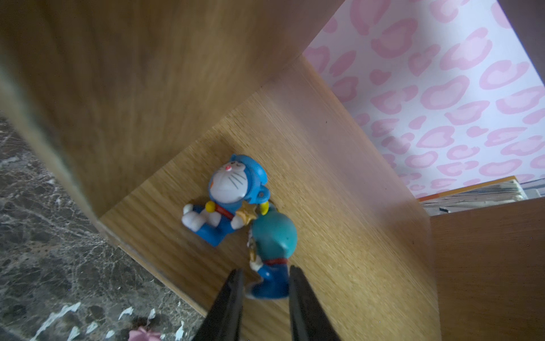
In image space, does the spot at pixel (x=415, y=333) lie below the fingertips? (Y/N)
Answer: Y.
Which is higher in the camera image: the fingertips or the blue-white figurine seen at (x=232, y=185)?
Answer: The blue-white figurine seen at (x=232, y=185) is higher in the camera image.
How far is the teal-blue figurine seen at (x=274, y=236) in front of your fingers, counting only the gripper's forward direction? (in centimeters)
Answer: 1.1 cm along the approach axis.
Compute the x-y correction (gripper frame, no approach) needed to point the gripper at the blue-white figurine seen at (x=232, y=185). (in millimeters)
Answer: Go 17 mm to the left and 38 mm up.
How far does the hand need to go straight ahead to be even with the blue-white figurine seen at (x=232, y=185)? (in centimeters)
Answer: Close to 2.0 cm.
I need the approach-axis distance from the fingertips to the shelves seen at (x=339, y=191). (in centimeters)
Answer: 9.7 cm ahead.
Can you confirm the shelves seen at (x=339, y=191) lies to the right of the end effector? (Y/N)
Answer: Y
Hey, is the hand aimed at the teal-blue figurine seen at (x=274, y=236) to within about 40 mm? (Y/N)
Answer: Y
